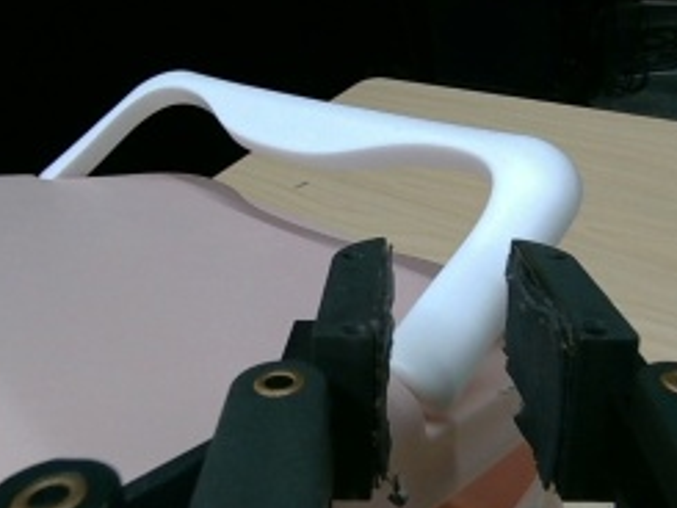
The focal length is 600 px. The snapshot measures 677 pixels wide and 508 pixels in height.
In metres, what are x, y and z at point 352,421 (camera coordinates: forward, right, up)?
(0.072, 0.002, -0.020)

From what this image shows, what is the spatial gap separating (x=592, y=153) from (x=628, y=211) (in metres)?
0.089

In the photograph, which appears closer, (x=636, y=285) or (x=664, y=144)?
(x=636, y=285)

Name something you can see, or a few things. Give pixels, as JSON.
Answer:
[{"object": "white handle", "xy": [462, 252]}, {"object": "pink lid", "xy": [20, 305]}]

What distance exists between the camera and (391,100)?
67.9cm

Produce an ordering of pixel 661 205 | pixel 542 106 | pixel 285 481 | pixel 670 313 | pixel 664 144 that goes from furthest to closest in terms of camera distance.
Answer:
1. pixel 542 106
2. pixel 664 144
3. pixel 661 205
4. pixel 670 313
5. pixel 285 481

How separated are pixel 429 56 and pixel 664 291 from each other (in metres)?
1.548

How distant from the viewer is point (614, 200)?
0.441m

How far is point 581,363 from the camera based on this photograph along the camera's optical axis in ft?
0.219

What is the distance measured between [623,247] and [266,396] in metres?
0.395

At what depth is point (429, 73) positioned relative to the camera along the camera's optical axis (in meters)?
1.813

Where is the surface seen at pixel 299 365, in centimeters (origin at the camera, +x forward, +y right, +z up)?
(7.0, -0.4, -1.3)

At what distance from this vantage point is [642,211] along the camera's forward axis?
423 mm

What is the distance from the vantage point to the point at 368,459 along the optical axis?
7.2 cm

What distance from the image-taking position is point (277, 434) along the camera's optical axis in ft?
0.192

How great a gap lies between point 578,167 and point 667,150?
0.073 meters

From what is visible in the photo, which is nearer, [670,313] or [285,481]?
[285,481]

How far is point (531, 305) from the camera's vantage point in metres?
0.080
